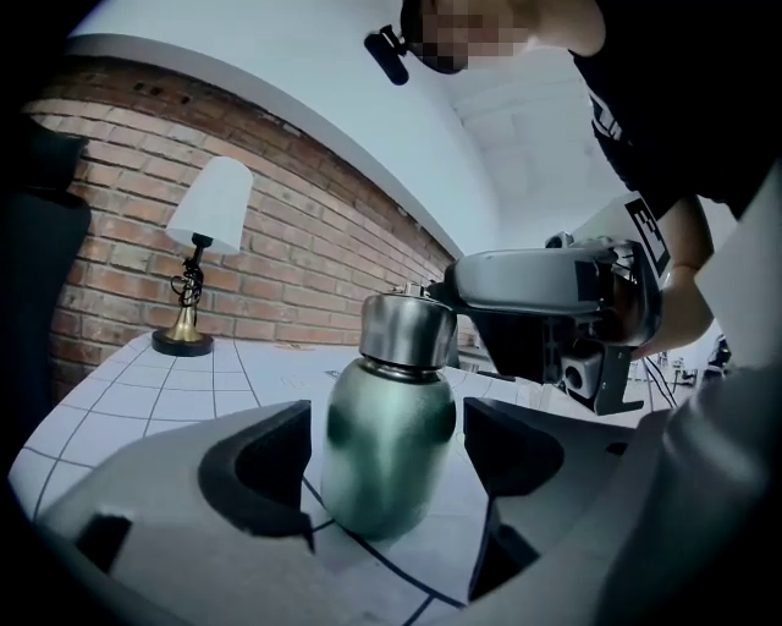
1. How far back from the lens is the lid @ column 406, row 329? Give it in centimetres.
8.0
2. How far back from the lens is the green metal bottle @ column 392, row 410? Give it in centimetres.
7.2
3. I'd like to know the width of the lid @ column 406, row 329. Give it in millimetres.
31
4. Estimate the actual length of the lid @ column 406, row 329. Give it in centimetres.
4.4
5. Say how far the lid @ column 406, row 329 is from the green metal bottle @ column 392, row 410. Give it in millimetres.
35
